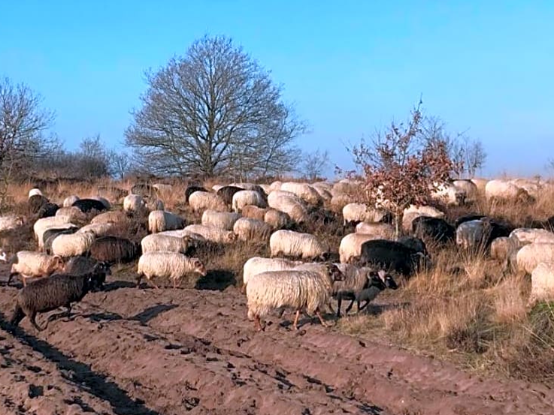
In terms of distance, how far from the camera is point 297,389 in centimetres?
743

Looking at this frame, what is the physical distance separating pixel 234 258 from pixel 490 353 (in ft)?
26.8

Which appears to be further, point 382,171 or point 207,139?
point 207,139

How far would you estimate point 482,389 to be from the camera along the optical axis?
23.8 feet

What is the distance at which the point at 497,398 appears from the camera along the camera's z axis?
6.98 meters

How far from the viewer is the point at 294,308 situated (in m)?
10.2

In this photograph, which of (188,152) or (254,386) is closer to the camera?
(254,386)

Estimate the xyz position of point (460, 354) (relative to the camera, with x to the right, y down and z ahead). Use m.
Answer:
(2.04, 1.64, 8.31)

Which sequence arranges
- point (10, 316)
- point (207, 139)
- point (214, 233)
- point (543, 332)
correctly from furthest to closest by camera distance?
point (207, 139) → point (214, 233) → point (10, 316) → point (543, 332)

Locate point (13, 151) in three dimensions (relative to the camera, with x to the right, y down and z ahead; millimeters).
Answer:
(-10263, -2172, 29117)

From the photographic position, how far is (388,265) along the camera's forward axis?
1357 centimetres

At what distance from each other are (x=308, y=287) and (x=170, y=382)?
8.74 ft

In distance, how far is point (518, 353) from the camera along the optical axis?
7.93m

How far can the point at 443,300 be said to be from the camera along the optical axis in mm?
10912

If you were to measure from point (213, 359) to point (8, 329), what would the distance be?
3.86 meters

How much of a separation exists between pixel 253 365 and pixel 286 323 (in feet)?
6.28

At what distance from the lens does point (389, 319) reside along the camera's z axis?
9.83 meters

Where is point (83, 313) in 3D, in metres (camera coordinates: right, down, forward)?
(-2.98, 1.63, 11.50)

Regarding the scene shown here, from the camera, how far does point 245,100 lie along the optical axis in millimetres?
32919

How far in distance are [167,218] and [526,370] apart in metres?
13.0

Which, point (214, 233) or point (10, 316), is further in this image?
point (214, 233)

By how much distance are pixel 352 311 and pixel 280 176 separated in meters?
22.3

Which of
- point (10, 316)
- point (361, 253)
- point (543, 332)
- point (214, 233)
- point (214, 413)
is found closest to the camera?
point (214, 413)
